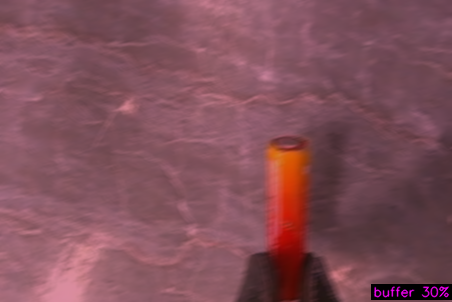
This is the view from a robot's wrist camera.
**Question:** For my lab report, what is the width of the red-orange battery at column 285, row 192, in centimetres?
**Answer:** 1.0

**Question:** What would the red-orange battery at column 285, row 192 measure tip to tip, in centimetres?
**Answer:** 4.2

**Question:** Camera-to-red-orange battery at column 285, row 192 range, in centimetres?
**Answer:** 13.2

